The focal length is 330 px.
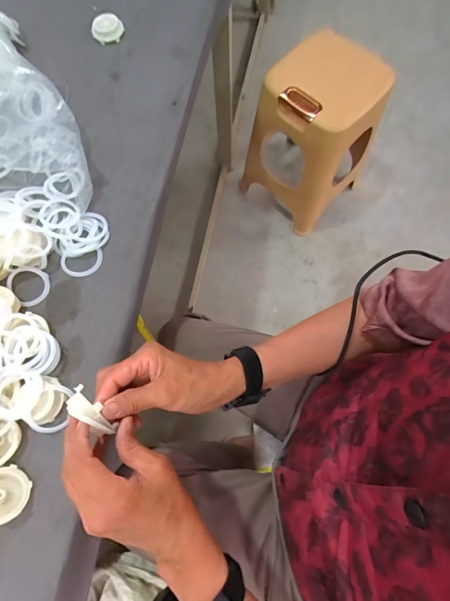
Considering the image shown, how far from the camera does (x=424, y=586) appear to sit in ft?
0.660

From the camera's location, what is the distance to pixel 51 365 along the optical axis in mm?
431

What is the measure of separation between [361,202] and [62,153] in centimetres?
118.5

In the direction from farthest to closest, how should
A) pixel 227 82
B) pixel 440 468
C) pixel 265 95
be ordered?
1. pixel 227 82
2. pixel 265 95
3. pixel 440 468

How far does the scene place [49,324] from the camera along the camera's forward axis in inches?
17.96

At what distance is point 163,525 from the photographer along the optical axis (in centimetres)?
27.9

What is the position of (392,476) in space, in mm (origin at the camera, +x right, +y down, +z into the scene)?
(126, 133, 248)

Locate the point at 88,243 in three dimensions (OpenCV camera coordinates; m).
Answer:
(-0.201, -0.084, 0.483)

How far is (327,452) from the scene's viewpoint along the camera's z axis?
335 millimetres

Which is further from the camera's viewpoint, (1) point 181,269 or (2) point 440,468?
(1) point 181,269

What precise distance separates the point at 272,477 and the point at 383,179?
4.279 ft

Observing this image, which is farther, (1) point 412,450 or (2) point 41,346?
(2) point 41,346

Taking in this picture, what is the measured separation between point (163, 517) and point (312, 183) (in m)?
1.047

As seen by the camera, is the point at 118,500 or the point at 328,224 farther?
the point at 328,224

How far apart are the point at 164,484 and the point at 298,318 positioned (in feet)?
3.317

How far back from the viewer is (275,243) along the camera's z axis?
127.6 cm

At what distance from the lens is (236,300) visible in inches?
50.82

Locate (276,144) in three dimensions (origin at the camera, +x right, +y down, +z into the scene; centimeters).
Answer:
(20.9, -63.9, 134.1)

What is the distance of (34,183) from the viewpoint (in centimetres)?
53.3

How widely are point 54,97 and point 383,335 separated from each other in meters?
0.612

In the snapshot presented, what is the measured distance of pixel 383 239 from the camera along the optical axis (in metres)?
1.306

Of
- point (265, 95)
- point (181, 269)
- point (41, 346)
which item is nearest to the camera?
point (41, 346)

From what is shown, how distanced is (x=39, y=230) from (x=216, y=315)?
86.2 centimetres
